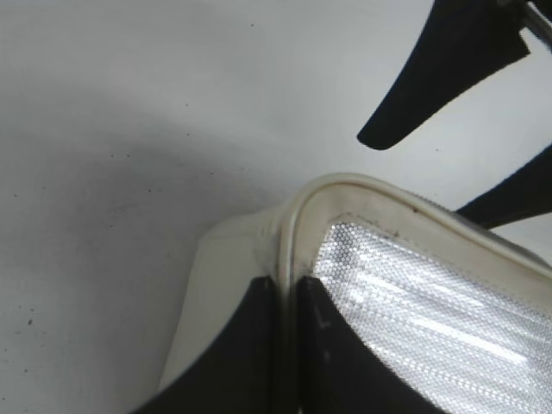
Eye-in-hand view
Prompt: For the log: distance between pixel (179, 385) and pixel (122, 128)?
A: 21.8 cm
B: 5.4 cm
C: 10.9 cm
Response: A

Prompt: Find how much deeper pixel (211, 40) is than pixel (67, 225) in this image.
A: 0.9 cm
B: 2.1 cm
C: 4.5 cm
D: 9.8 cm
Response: C

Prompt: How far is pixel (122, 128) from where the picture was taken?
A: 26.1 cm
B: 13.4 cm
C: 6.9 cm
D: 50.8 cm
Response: A

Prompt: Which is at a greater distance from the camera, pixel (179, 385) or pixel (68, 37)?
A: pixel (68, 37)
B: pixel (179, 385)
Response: A

